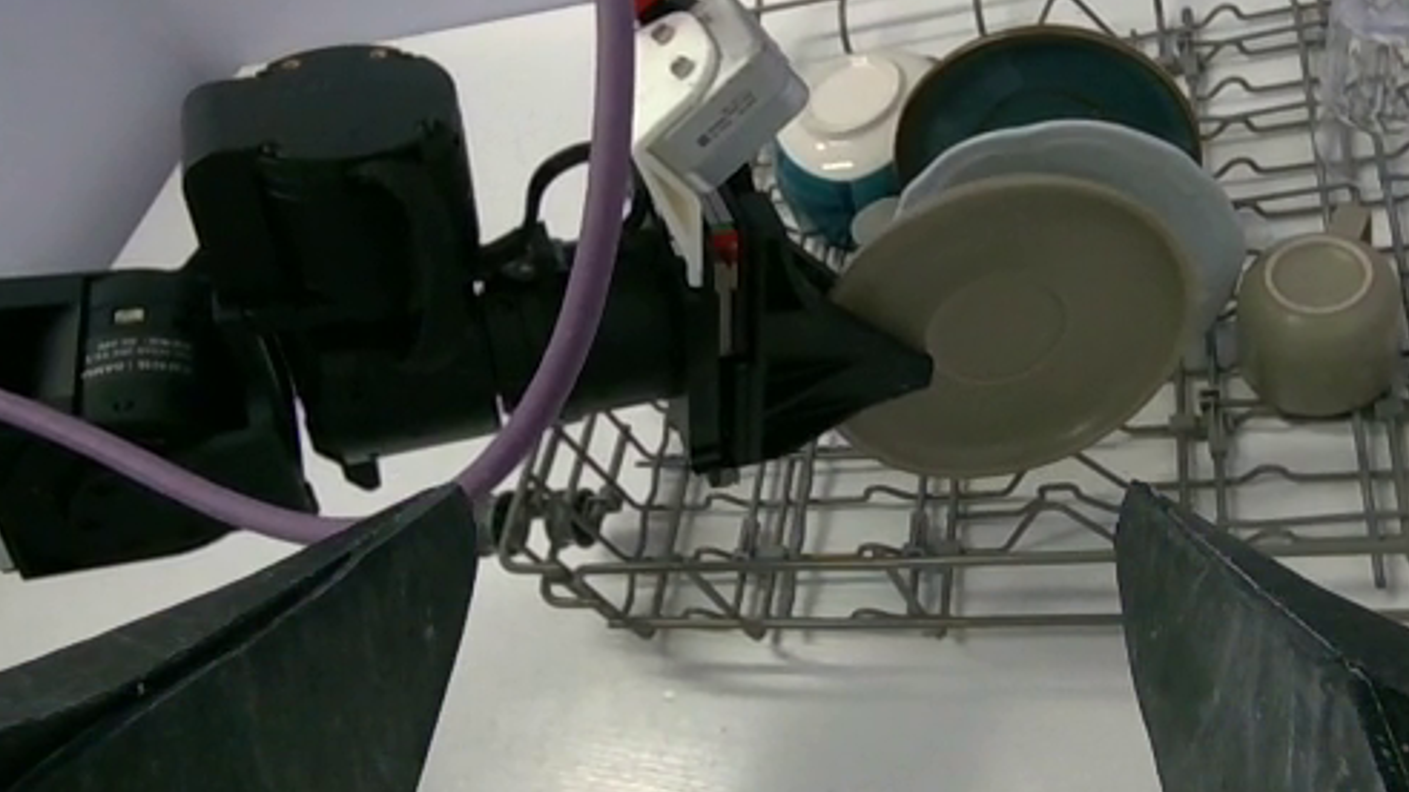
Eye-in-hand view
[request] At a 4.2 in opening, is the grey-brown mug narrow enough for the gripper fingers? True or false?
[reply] true
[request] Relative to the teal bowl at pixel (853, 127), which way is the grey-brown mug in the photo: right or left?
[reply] right
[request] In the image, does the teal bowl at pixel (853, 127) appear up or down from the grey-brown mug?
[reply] up
